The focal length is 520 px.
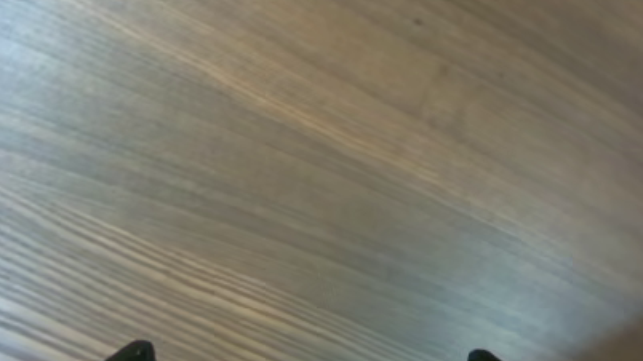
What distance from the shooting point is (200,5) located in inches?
14.66

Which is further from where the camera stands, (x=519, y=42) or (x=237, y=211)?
(x=519, y=42)

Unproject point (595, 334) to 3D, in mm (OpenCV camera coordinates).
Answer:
(264, 148, 495)

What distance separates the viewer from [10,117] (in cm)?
34.6

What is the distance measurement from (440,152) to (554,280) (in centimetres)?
16.8

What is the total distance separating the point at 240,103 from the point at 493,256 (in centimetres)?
25.4

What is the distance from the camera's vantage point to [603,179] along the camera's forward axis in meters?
0.480

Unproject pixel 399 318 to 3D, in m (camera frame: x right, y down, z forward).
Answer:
(0.065, 0.117, 0.437)

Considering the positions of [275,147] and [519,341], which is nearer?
[275,147]

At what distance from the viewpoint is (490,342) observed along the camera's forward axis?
46.4 centimetres

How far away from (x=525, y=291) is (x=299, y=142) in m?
0.249

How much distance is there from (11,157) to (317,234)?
22.4 cm

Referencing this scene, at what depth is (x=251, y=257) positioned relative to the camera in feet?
1.308

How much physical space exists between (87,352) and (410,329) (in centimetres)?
25.5

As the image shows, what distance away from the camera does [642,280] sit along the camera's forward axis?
503 millimetres

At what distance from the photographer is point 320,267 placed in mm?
414

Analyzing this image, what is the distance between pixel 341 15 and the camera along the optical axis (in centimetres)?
40.0

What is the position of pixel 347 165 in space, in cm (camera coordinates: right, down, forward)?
(2.1, -1.2, 41.3)

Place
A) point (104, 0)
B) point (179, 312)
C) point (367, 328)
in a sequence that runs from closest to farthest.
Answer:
point (104, 0), point (179, 312), point (367, 328)

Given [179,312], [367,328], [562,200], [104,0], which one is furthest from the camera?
[562,200]

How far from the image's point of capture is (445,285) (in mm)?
446

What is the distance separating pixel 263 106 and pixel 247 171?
51mm

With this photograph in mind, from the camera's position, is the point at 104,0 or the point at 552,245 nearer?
the point at 104,0
